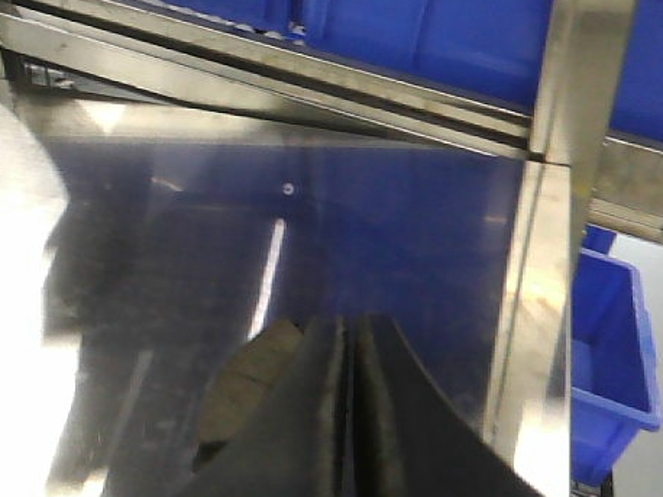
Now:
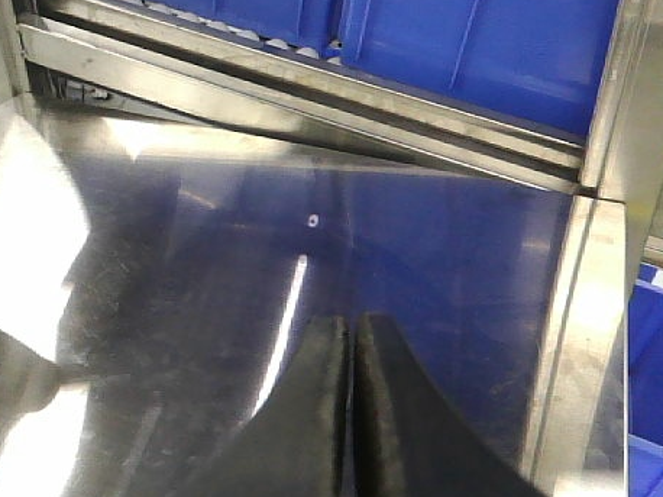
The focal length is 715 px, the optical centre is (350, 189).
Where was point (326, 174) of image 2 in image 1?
[295, 148]
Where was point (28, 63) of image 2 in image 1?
[2, 49]
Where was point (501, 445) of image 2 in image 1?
[461, 373]
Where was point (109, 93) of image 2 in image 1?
[79, 78]
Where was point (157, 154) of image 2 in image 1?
[131, 132]
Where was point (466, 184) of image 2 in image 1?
[427, 155]
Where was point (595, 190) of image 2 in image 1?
[543, 155]
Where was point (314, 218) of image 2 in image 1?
[289, 186]
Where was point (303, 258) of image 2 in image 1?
[280, 221]
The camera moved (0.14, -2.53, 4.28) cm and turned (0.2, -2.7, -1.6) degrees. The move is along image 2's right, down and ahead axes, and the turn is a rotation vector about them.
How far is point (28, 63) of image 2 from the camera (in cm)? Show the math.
Same point in image 1: (2, 49)
Lens distortion: small
Corrected for the turn = (2, 49) rotated by (-0.2, 2.7, 1.6) degrees = (47, 46)
Shift in x = 47 − 28 = 19 px
Pixels from centre = 47 − 350 = -303 px
Depth = (focal length × move right − pixels from centre × move ahead) ÷ shift = (715 × 0.14 − (-303) × 4.28) ÷ 19 = (100.1 − (-1296.84)) ÷ 19 = 1396.94 ÷ 19 = 73.5 cm
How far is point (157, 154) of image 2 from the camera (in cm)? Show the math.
Same point in image 1: (131, 132)
Lens distortion: small
Corrected for the turn = (131, 132) rotated by (-0.2, 2.7, 1.6) degrees = (169, 130)
Shift in y = 130 − 154 = -24 px
Pixels from centre = 130 − 189 = -59 px
Depth = (focal length × move down − pixels from centre × move ahead) ÷ shift = (715 × (-2.53) − (-59) × 4.28) ÷ (-24) = (-1808.95 − (-252.52)) ÷ (-24) = -1556.43 ÷ (-24) = 64.9 cm
